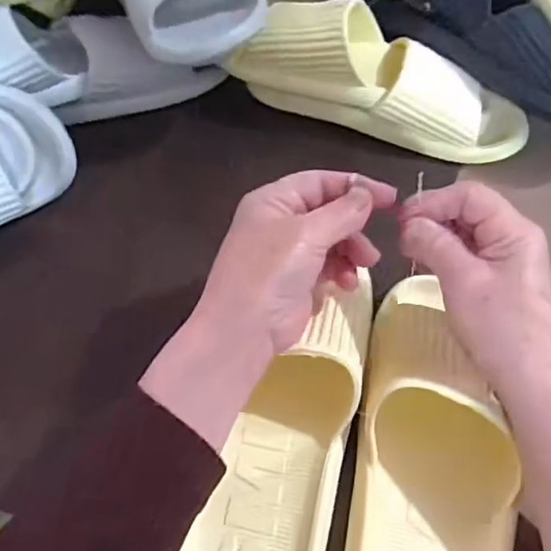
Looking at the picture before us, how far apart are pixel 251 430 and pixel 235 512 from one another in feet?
0.158

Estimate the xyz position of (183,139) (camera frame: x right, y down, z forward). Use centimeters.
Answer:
(-8.8, -13.1, 54.8)

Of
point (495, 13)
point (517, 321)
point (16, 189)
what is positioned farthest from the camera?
point (495, 13)

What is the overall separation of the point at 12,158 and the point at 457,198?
0.323 metres

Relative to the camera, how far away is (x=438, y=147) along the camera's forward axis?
0.506 metres

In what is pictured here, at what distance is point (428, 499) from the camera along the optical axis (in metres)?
0.368

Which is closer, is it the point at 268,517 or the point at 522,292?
the point at 522,292

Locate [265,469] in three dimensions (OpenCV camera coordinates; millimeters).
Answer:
(-6, 118, 346)

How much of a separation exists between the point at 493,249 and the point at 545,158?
10.35 inches

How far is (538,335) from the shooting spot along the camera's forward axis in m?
0.280

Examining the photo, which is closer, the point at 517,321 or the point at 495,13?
the point at 517,321

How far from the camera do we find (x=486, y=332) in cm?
29.1

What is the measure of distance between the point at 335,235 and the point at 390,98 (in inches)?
9.23

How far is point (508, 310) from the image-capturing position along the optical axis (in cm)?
28.4

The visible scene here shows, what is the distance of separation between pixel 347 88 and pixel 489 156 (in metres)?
0.142

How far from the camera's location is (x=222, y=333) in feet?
0.924

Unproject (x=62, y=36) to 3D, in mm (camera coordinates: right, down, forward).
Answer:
(-200, -225, 535)

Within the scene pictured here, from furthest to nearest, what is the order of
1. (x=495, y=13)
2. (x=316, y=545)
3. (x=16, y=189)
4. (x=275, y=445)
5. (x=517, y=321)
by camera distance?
1. (x=495, y=13)
2. (x=16, y=189)
3. (x=275, y=445)
4. (x=316, y=545)
5. (x=517, y=321)

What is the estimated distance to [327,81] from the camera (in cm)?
49.6

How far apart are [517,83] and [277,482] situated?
1.285ft

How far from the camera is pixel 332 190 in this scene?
326 millimetres

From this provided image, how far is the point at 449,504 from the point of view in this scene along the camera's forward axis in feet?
1.180
